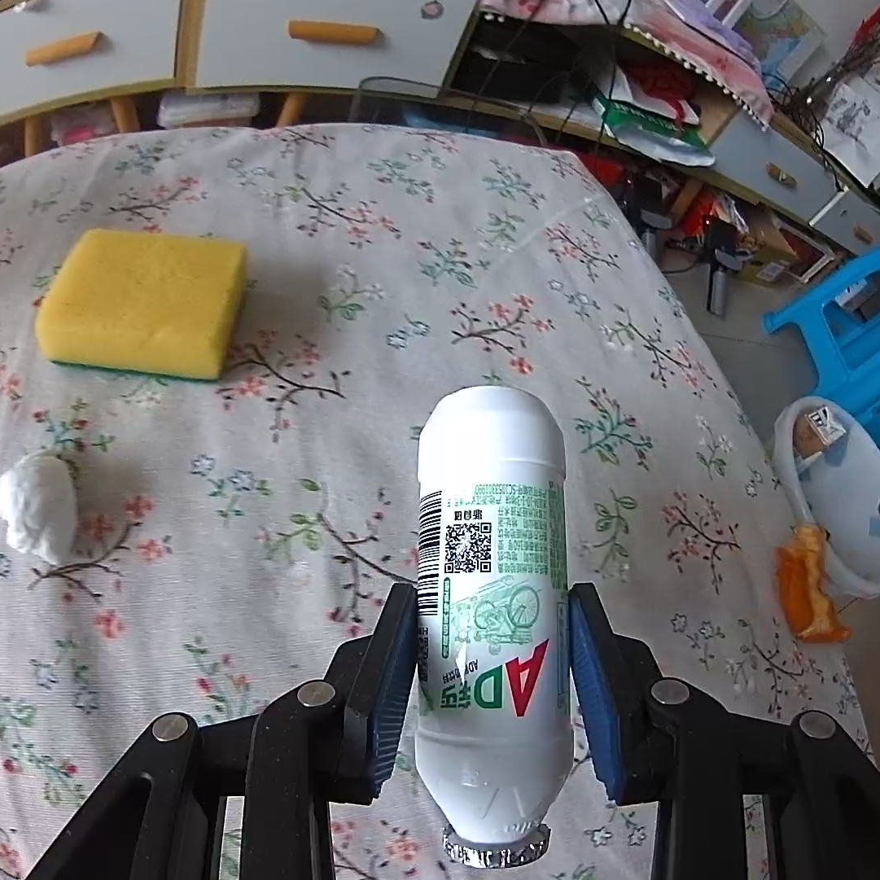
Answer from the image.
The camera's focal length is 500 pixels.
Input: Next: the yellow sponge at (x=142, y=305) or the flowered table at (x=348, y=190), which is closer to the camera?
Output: The yellow sponge, I think.
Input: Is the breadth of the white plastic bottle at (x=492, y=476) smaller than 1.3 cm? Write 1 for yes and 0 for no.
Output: 0
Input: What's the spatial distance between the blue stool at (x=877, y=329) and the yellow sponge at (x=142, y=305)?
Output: I get 146.9 cm.
